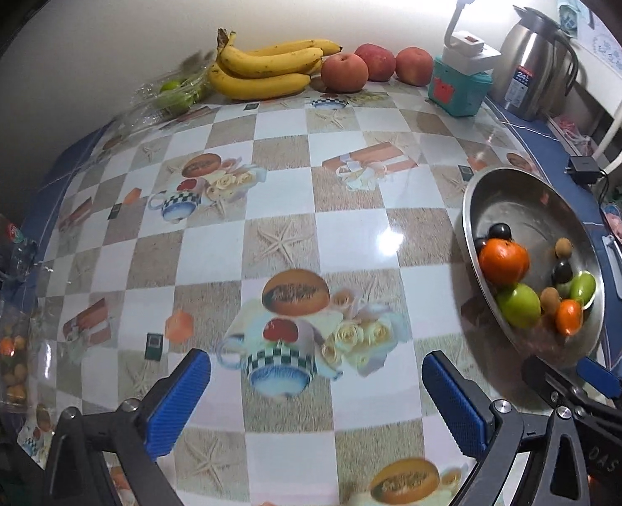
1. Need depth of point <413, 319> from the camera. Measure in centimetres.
18.5
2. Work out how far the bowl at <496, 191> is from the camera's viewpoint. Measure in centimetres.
22.9
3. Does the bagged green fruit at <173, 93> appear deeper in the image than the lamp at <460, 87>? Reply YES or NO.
YES.
